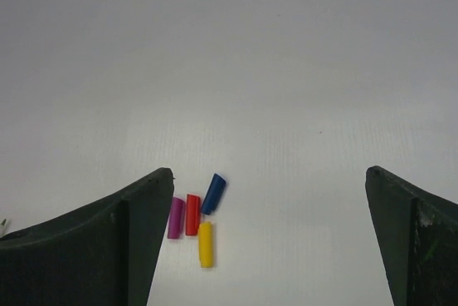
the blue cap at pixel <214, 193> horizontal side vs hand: left
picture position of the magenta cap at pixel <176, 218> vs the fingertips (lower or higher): lower
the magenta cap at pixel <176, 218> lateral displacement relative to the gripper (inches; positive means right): -3.7
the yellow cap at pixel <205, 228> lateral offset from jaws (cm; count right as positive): -6.3
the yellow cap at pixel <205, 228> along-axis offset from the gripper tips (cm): 5.0
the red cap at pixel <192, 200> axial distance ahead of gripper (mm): 76
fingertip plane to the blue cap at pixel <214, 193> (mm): 82
